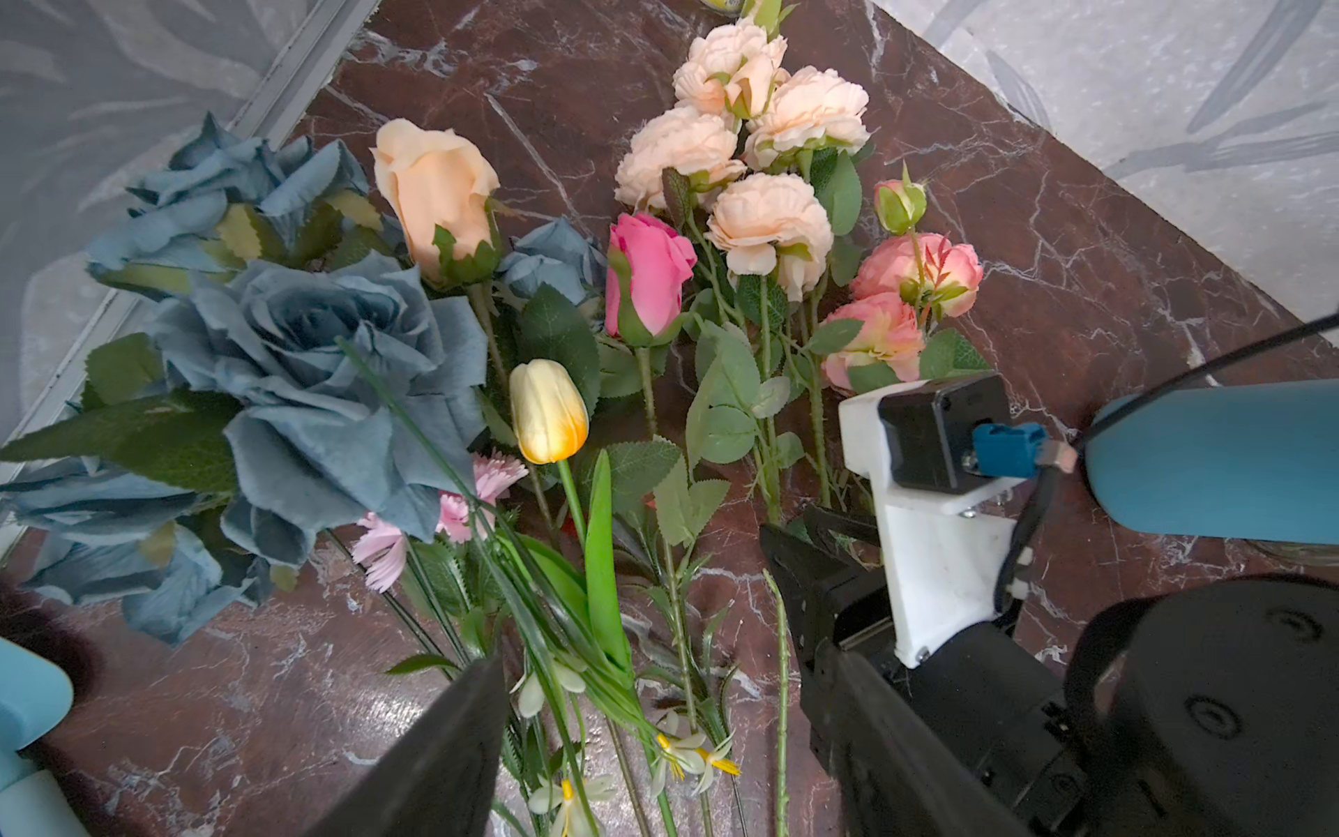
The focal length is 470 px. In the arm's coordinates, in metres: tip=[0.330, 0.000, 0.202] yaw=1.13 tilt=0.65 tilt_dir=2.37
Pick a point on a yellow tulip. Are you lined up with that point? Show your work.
Yellow tulip: at (551, 423)
Spot straight below the gripper: (601, 570)
Offset right in the image ~ -0.025 m
Offset up in the image ~ 0.062 m
Image right, in the arm's axes = (cos(yaw), sin(yaw)) = (cos(1.13), sin(1.13)) = (0.427, 0.904)
Image up, in the arm's axes = (-sin(yaw), cos(yaw)) = (-0.904, 0.427)
Move = offset right * image right + offset up * image up = -0.025 * (0.427, 0.904) + 0.062 * (-0.904, 0.427) = (-0.067, 0.004) m
New position = tip + move = (0.330, 0.000) + (-0.067, 0.004) = (0.263, 0.004) m
Distance to move = sqrt((-0.067)**2 + 0.004**2) = 0.067 m
Lined up (within 0.02 m)? 0.067 >= 0.02, so no
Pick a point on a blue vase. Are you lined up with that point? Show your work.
Blue vase: at (1220, 463)
Spot straight below the gripper: (601, 570)
Offset right in the image ~ 0.379 m
Offset up in the image ~ 0.049 m
Image right, in the arm's axes = (cos(yaw), sin(yaw)) = (cos(1.13), sin(1.13)) = (0.427, 0.904)
Image up, in the arm's axes = (-sin(yaw), cos(yaw)) = (-0.904, 0.427)
Move = offset right * image right + offset up * image up = 0.379 * (0.427, 0.904) + 0.049 * (-0.904, 0.427) = (0.118, 0.364) m
New position = tip + move = (0.330, 0.000) + (0.118, 0.364) = (0.448, 0.364) m
Distance to move = sqrt(0.118**2 + 0.364**2) = 0.383 m
Lined up (within 0.02 m)? 0.383 >= 0.02, so no
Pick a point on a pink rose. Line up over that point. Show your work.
Pink rose: at (662, 257)
Spot straight below the gripper: (601, 570)
Offset right in the image ~ 0.023 m
Offset up in the image ~ 0.136 m
Image right, in the arm's axes = (cos(yaw), sin(yaw)) = (cos(1.13), sin(1.13)) = (0.427, 0.904)
Image up, in the arm's axes = (-sin(yaw), cos(yaw)) = (-0.904, 0.427)
Move = offset right * image right + offset up * image up = 0.023 * (0.427, 0.904) + 0.136 * (-0.904, 0.427) = (-0.113, 0.079) m
New position = tip + move = (0.330, 0.000) + (-0.113, 0.079) = (0.217, 0.079) m
Distance to move = sqrt((-0.113)**2 + 0.079**2) = 0.138 m
Lined up before the move (within 0.02 m)? 0.138 >= 0.02, so no
